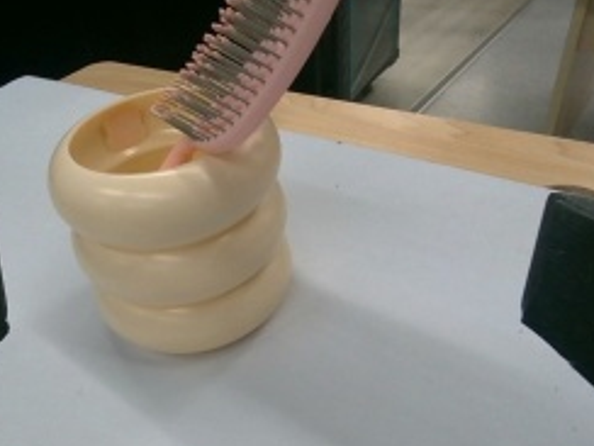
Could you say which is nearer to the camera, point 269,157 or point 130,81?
point 269,157

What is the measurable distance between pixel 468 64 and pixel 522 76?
0.226 m

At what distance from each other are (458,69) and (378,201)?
80.65 inches

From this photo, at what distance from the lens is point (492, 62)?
2.233 meters

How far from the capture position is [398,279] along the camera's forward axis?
0.284m

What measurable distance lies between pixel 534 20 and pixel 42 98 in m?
2.569

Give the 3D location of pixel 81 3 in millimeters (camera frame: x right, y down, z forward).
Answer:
(-530, -542, 1244)

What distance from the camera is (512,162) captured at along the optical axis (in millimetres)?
398

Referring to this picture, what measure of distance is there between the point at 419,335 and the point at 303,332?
2.11 inches

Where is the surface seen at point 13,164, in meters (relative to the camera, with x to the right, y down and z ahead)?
(-0.233, -0.048, 0.408)

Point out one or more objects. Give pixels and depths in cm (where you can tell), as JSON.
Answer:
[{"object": "cream ribbed cup", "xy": [181, 235], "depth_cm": 20.2}, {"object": "pink hairbrush", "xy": [259, 25]}]

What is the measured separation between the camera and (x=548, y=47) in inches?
90.49

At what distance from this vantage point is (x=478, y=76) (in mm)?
2136

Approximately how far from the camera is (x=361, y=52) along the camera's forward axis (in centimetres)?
190.5

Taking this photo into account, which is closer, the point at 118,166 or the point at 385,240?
the point at 118,166

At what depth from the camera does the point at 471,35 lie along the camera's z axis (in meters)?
2.500

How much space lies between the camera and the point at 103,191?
19.5 centimetres

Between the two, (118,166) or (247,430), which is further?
(118,166)
